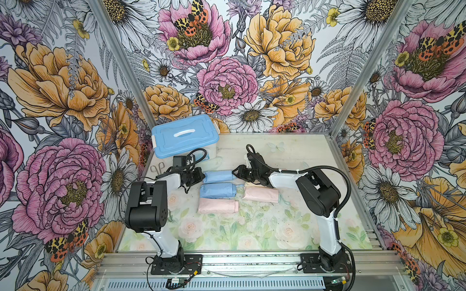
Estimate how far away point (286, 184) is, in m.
0.68
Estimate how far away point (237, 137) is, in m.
1.23
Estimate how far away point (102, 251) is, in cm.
76.8
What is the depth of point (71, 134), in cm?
62.4
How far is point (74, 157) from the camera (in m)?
0.64
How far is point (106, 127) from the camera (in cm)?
79.2
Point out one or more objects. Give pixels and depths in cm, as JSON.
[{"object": "metal wire tongs", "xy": [161, 162], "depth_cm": 107.9}]
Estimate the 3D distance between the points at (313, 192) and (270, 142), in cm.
66.6
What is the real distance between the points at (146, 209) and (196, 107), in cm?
75.7
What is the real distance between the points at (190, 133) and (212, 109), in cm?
23.7
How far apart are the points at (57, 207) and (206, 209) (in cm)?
51.7
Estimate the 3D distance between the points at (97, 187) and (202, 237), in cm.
47.9
